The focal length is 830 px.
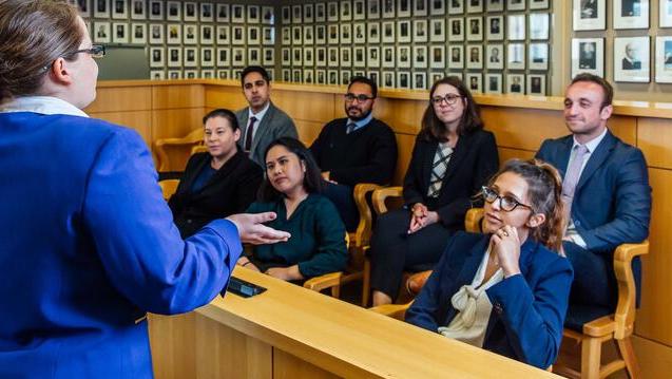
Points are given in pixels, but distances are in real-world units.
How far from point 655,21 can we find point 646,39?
151mm

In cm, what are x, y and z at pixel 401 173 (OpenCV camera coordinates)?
(43, -10, 552)

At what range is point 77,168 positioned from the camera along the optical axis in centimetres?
145

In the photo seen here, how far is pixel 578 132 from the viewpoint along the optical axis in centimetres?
409

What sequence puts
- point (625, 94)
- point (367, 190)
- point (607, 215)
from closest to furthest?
point (607, 215) < point (367, 190) < point (625, 94)

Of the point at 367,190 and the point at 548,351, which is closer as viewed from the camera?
the point at 548,351

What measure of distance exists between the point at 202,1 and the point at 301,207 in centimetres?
738

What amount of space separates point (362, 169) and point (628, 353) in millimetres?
2070

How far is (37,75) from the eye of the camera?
1522 mm

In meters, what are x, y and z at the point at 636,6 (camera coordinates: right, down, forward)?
(2.33, -1.41, 6.46)

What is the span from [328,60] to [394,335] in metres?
9.02

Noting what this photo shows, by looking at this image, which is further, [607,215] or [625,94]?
[625,94]

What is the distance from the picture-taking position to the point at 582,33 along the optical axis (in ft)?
22.4

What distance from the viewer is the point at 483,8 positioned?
28.5 feet

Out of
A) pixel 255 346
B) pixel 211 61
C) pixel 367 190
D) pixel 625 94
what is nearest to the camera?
pixel 255 346

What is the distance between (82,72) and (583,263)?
2794mm

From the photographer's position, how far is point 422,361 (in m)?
2.04

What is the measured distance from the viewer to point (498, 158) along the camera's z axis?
4.73 metres

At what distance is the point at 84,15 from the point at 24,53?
9.00 metres

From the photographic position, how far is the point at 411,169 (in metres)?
5.01

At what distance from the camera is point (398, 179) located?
5.54 m

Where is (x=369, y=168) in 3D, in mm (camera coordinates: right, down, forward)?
(216, -135, 5324)

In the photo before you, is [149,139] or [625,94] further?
[149,139]
